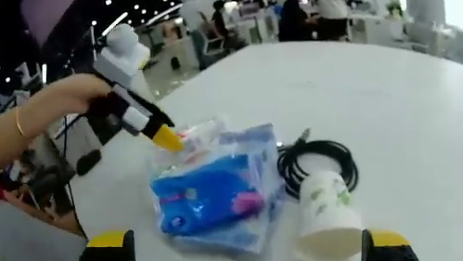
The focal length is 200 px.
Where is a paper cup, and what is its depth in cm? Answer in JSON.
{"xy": [331, 228], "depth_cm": 13.1}
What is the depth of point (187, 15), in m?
2.843
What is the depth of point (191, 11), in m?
2.793
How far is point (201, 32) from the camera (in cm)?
281.3
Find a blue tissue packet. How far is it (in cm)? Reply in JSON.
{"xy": [216, 194], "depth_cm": 22.9}
